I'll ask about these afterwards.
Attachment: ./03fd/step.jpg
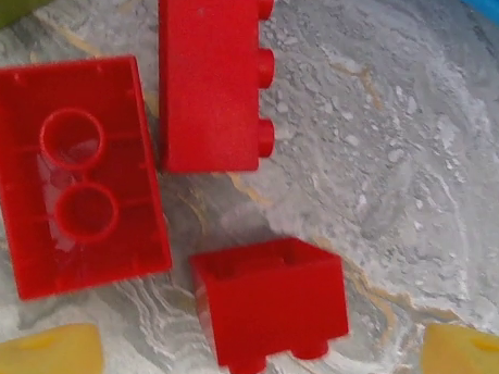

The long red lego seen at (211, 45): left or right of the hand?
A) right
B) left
B) left
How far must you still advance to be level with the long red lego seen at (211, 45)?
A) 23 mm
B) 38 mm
A) 23 mm
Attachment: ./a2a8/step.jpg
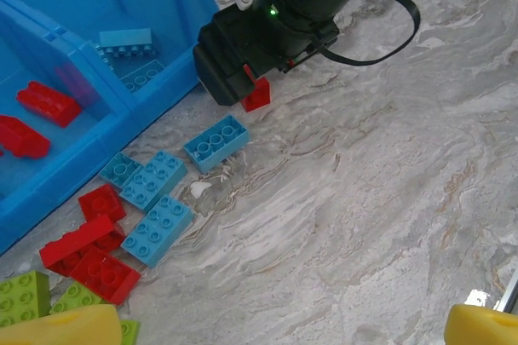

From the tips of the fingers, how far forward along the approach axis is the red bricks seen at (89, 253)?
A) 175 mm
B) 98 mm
A) 175 mm
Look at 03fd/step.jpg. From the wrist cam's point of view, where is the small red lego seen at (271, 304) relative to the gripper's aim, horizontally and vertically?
right 2 mm, then up 8 mm
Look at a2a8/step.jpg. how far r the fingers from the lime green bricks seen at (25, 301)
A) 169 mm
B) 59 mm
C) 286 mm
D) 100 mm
C) 286 mm
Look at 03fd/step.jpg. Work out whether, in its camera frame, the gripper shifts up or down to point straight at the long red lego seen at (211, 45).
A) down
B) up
B) up
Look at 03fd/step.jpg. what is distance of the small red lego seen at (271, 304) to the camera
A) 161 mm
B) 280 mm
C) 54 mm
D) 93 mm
D) 93 mm
